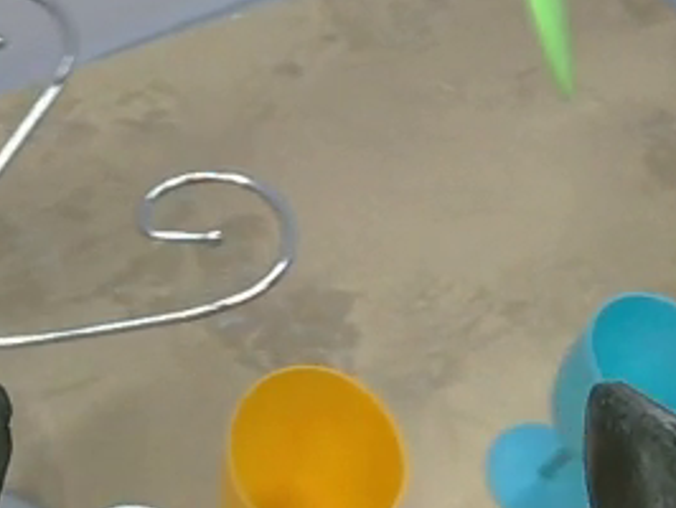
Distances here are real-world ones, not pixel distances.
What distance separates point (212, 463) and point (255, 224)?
0.601 feet

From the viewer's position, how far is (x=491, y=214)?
76.5 centimetres

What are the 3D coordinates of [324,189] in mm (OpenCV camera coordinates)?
(-10, -49, 741)

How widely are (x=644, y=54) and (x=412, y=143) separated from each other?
27.7 cm

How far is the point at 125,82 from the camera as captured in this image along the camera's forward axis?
75.5 cm

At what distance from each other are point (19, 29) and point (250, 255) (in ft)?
0.765

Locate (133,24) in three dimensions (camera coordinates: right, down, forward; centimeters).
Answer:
(-16.2, -18.2, 78.2)

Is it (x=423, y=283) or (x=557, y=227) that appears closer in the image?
(x=423, y=283)

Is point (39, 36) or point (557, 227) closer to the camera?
point (39, 36)

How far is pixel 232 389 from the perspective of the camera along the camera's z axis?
63.5cm

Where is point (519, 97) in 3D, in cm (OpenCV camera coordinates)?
(15.6, -13.4, 84.4)

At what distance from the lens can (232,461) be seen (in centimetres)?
43.4

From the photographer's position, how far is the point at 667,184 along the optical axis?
0.827 meters

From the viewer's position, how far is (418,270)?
2.360 ft

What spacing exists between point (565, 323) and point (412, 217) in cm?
13.7

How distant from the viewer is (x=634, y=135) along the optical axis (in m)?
0.850

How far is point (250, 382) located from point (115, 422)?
89 mm

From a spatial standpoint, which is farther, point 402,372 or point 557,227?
point 557,227

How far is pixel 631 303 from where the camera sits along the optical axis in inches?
21.25

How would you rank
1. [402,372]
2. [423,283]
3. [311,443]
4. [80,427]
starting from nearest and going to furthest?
[311,443] → [80,427] → [402,372] → [423,283]

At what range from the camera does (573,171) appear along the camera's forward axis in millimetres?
809

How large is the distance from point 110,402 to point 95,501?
0.208ft

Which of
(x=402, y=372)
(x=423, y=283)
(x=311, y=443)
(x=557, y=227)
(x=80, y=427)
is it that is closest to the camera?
(x=311, y=443)
